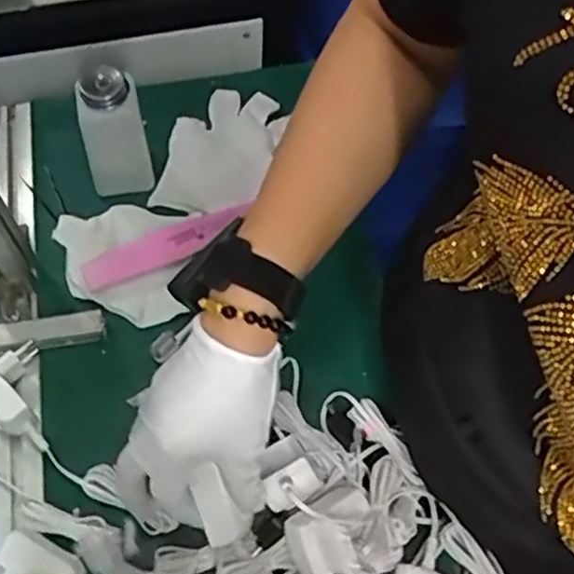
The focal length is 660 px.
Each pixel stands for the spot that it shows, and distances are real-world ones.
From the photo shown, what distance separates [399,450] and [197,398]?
0.594ft

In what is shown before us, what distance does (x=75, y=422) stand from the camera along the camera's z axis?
0.525 metres

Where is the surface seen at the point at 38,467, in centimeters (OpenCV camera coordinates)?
(-19.3, 14.0, 50.2)

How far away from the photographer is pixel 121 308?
21.74 inches

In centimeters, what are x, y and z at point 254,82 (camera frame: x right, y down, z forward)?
(-3.3, -20.8, 67.1)

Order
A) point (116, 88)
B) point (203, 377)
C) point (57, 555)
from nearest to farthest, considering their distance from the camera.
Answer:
1. point (203, 377)
2. point (57, 555)
3. point (116, 88)

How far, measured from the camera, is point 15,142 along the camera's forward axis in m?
0.633

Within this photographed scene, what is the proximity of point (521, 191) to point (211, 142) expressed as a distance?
0.439 m

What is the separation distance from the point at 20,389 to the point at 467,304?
14.55 inches

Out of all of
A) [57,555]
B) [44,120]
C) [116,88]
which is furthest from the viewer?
[44,120]

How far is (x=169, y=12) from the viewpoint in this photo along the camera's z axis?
707mm

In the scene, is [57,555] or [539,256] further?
[57,555]

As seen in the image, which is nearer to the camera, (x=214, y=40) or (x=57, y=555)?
(x=57, y=555)

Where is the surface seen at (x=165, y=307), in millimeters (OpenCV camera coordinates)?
(-104, 17, 557)

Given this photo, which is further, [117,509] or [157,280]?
[157,280]

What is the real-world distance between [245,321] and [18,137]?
39.5 centimetres

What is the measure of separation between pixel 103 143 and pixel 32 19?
0.207 m

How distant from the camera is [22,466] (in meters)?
0.497

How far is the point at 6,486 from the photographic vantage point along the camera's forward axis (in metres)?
0.488

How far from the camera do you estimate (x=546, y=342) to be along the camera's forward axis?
0.830ft

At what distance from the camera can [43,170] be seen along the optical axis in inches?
24.41

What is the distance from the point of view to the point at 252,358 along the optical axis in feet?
1.253

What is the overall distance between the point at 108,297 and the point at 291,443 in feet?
0.636
